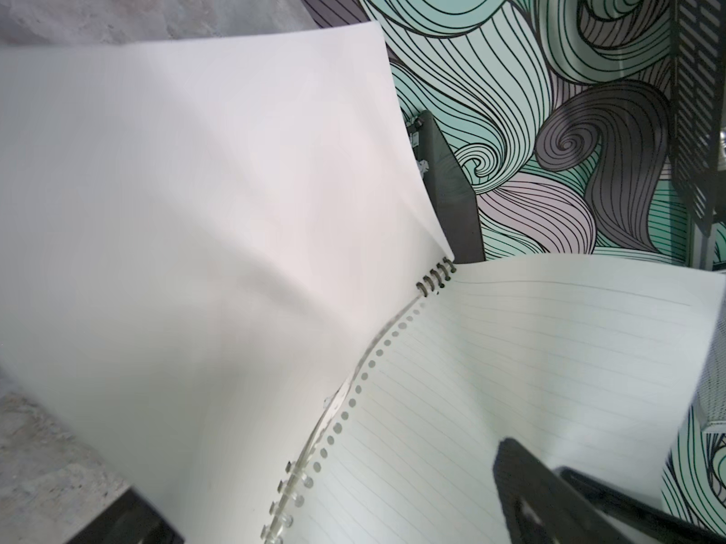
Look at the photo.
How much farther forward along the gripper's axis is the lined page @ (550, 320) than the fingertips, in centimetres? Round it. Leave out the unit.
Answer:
8
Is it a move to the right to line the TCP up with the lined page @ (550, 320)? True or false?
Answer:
true
